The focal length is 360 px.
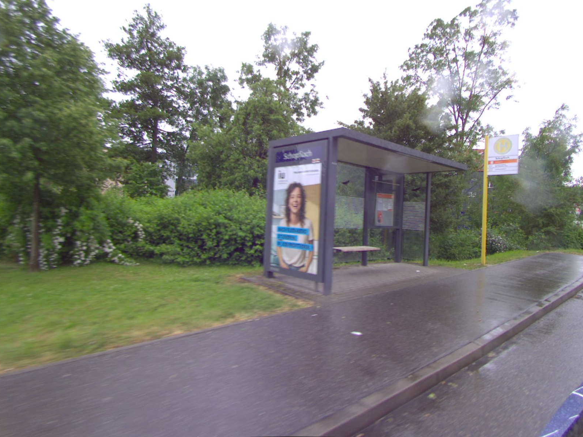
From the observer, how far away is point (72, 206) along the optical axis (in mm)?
9271

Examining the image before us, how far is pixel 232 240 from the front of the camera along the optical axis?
10418 mm

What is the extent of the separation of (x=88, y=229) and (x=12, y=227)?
6.32ft

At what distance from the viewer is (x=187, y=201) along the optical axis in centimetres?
1159

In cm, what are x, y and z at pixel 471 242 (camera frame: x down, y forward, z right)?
(101, 1563, 781)

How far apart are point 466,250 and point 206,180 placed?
40.1 feet

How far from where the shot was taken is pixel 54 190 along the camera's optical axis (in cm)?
970

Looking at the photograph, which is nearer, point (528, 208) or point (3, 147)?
point (3, 147)

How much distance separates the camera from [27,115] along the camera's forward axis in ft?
24.6

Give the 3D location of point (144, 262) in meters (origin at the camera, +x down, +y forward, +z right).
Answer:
(1.24, 10.66, -4.32)

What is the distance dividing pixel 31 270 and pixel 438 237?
48.6ft

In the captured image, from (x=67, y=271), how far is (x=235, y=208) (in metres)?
4.55

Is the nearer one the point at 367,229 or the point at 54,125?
the point at 54,125

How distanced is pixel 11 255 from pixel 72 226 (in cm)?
179

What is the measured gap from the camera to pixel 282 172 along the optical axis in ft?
21.1

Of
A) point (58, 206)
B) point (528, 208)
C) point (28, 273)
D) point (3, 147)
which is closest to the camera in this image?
point (3, 147)

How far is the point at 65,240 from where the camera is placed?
9.28 m

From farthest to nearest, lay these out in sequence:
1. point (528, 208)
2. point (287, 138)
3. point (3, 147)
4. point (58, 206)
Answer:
point (528, 208)
point (58, 206)
point (3, 147)
point (287, 138)

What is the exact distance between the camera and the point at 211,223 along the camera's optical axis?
10.4m

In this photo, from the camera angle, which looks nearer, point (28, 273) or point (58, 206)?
point (28, 273)

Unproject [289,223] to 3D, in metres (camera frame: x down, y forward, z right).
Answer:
(0.08, 6.31, -0.04)

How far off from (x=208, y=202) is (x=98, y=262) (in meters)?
3.39

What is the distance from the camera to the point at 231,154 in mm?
17841
